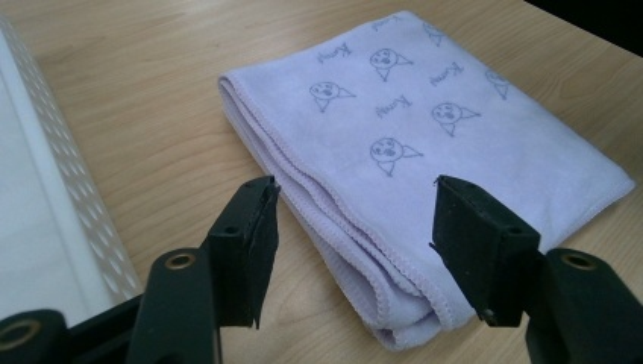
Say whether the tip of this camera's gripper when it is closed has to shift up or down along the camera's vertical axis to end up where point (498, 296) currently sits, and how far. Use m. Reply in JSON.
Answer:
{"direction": "down", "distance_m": 0.018}

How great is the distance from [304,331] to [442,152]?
0.402 feet

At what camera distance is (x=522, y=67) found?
283 mm

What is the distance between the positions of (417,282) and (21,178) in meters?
0.227

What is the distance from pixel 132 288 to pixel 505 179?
0.606 ft

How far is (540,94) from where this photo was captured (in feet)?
0.863

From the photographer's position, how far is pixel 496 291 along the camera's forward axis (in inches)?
2.87

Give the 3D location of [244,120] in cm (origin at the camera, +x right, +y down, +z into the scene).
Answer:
(-4.6, -3.7, 19.8)

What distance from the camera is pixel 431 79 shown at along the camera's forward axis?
0.222 meters

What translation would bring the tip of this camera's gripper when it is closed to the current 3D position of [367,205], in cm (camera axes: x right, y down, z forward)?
(1.3, 0.4, 5.1)

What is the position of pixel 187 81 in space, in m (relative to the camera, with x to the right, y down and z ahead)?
(-0.103, -0.077, 0.251)

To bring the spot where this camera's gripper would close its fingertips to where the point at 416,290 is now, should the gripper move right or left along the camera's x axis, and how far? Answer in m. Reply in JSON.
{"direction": "right", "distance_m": 0.029}

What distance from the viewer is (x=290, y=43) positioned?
284mm

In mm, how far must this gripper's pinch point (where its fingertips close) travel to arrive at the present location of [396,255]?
41

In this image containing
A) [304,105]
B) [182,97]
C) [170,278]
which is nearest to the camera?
[170,278]

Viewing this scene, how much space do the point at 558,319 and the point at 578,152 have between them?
175mm

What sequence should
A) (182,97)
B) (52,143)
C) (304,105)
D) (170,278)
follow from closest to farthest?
1. (170,278)
2. (52,143)
3. (304,105)
4. (182,97)

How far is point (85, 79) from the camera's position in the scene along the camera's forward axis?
9.68 inches

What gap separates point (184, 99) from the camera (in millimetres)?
239

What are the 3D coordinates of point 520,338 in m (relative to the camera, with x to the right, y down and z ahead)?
(0.096, 0.075, 0.157)

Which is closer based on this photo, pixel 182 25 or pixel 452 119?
pixel 452 119

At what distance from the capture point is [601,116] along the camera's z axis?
9.92 inches

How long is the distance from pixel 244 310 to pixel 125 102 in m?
0.220

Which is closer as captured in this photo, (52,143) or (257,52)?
(52,143)

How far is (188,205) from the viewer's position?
0.190m

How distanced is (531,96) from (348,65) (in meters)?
0.155
